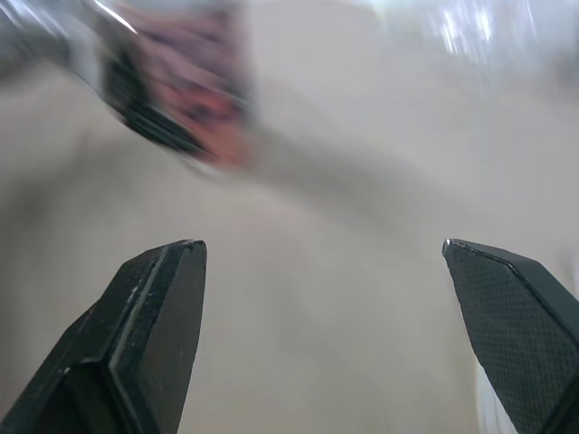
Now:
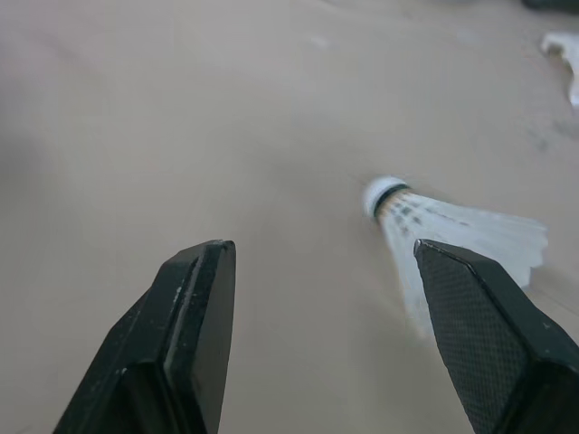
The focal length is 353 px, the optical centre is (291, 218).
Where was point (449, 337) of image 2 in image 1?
on the gripper
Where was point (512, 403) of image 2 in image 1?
on the gripper
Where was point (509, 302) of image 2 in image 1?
on the gripper
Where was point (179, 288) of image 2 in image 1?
on the gripper
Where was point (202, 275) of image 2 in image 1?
on the gripper
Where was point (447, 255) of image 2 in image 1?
on the gripper
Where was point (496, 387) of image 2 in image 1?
on the gripper
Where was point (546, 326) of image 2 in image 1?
on the gripper
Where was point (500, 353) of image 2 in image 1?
on the gripper
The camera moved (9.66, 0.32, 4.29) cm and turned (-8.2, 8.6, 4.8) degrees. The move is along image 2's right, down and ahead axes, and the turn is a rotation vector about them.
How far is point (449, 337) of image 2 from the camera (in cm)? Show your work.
In image 1: it moves with the camera, so can't triangulate
Depth by eye ≈ 8.1 cm
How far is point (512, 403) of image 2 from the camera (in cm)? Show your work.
In image 1: it moves with the camera, so can't triangulate
Depth by eye ≈ 5.9 cm
